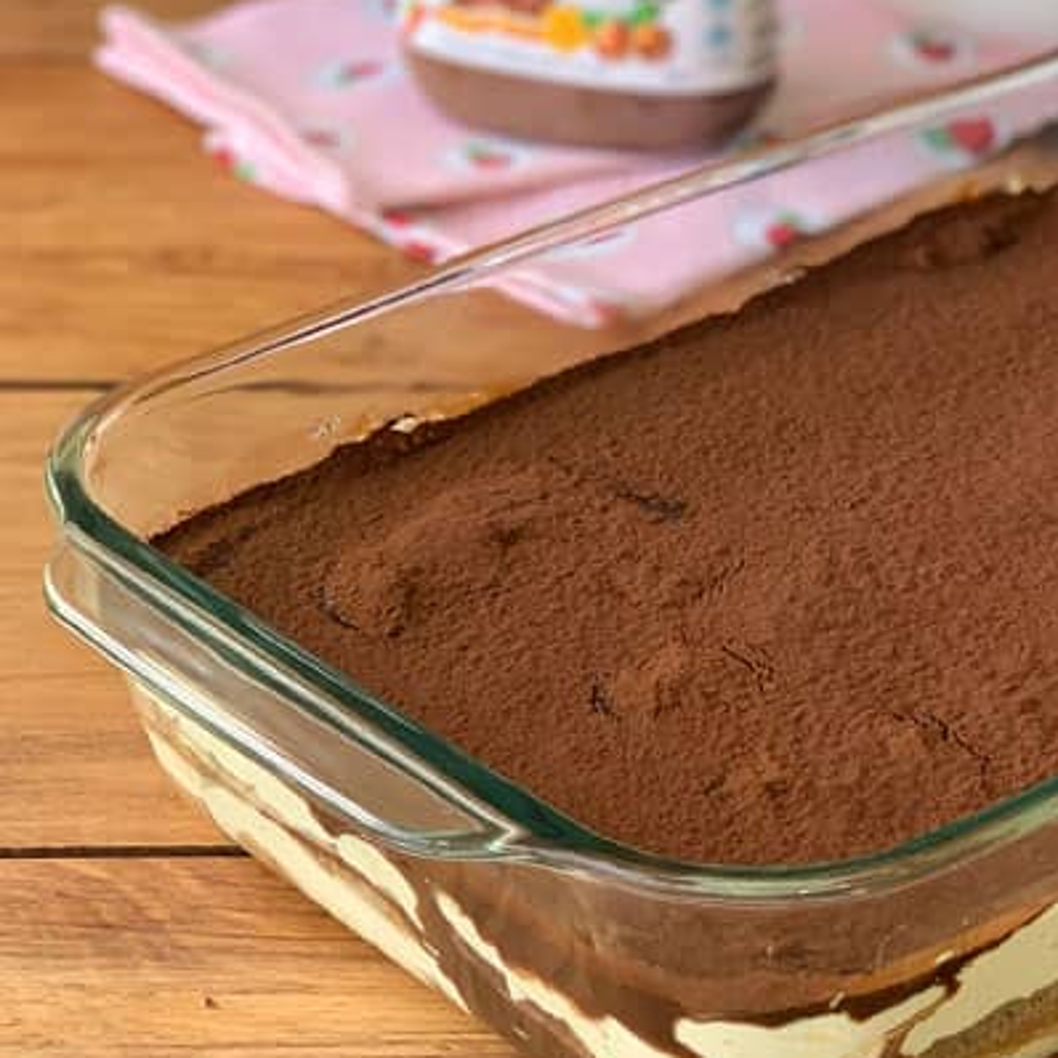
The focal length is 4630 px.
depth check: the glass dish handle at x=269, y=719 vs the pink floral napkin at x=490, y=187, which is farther pink floral napkin
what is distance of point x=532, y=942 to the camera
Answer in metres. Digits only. 0.809
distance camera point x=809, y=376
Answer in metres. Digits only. 0.949
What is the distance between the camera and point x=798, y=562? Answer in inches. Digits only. 34.9
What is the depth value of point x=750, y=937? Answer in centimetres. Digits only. 78.7
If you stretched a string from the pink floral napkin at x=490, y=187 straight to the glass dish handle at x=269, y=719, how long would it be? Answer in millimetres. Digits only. 297
